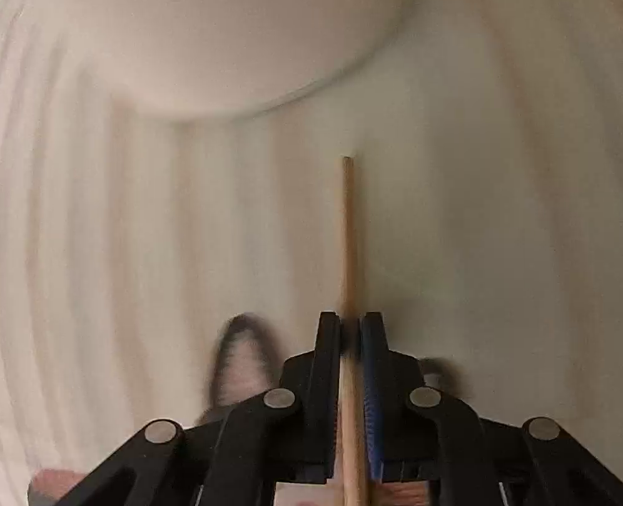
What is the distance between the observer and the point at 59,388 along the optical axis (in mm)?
156

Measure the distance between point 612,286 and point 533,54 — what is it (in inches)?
4.15

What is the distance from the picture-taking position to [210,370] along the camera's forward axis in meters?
0.142

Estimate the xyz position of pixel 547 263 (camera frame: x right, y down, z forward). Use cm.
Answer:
(8.7, 0.5, 12.4)

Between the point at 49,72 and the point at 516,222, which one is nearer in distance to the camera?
the point at 516,222

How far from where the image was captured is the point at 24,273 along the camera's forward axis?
0.166m

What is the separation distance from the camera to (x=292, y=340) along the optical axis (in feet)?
0.453

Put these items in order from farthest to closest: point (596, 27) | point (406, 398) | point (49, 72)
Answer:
point (49, 72) → point (596, 27) → point (406, 398)

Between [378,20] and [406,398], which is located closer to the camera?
[406,398]

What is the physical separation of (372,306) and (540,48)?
0.443 feet

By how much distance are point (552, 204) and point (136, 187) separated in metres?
0.173

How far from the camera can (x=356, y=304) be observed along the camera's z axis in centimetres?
13.1

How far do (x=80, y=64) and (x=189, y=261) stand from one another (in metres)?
0.142

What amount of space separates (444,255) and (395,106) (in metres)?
0.061

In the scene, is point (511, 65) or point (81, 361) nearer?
point (511, 65)

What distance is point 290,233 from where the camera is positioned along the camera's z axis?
0.142 m

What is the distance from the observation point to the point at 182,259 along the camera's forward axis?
0.488 ft

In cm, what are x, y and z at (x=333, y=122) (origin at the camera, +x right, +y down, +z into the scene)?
(0.8, -5.1, 14.3)

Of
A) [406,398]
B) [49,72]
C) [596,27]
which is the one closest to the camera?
[406,398]

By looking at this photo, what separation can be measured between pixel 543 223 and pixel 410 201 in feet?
0.174

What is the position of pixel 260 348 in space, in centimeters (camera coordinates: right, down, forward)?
(-1.9, 3.6, 14.0)

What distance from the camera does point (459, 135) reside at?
0.440ft

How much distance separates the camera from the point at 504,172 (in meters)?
0.130
